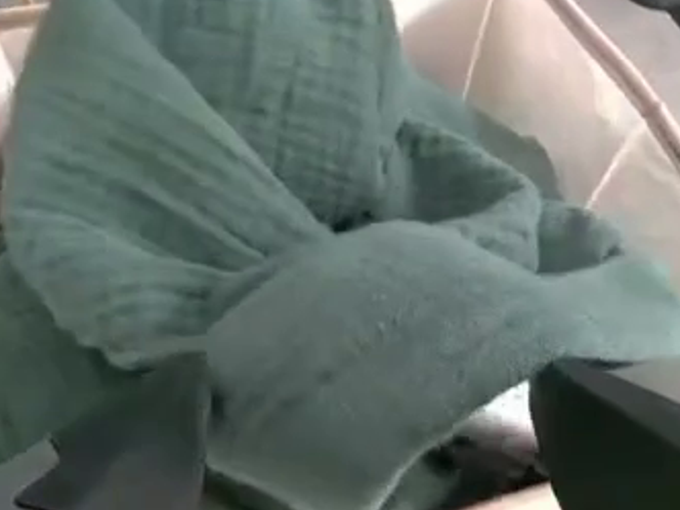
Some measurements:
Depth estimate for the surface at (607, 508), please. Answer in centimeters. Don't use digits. Eight centimetres.
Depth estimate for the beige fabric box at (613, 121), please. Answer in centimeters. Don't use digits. Thirty-two centimetres.
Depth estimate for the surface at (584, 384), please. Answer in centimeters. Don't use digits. Nine centimetres.
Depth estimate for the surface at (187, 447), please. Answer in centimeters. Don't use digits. Nine centimetres.
